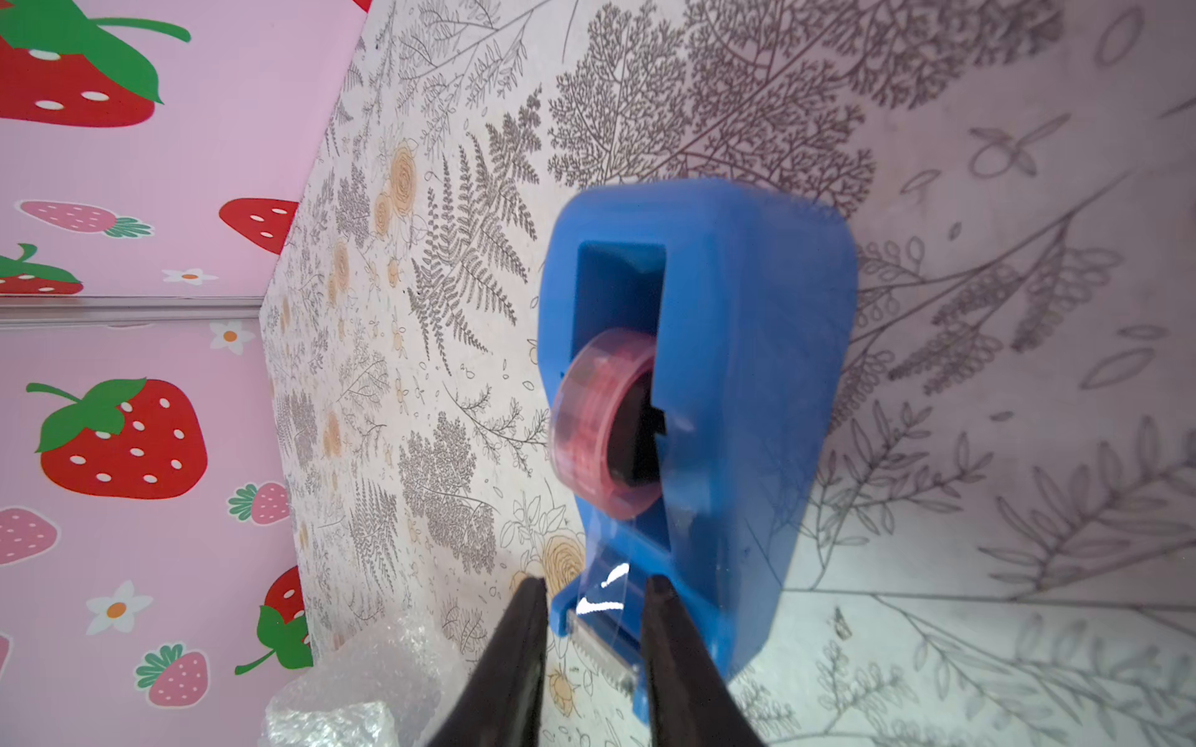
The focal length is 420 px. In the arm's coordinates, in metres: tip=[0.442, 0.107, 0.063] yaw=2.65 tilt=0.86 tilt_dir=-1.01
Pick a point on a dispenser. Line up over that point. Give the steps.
Dispenser: at (744, 388)
Spot straight below the gripper: (642, 574)
Offset right in the picture ≈ 0.031 m
Offset up in the picture ≈ 0.050 m
Picture right, in the arm's axes = (cos(yaw), sin(yaw)) = (cos(2.65), sin(2.65)) = (-0.882, 0.472)
Picture up, in the arm's axes = (-sin(yaw), cos(yaw)) = (-0.472, -0.882)
Move = offset right × picture right + offset up × picture up = 0.031 × (-0.882, 0.472) + 0.050 × (-0.472, -0.882) = (-0.051, -0.029) m
New position = tip + move = (0.442, 0.107) + (-0.051, -0.029) = (0.391, 0.078) m
Distance to move = √((-0.051)² + (-0.029)²) = 0.059 m
Lined up to begin with (within 0.02 m)? 0.059 ≥ 0.02, so no
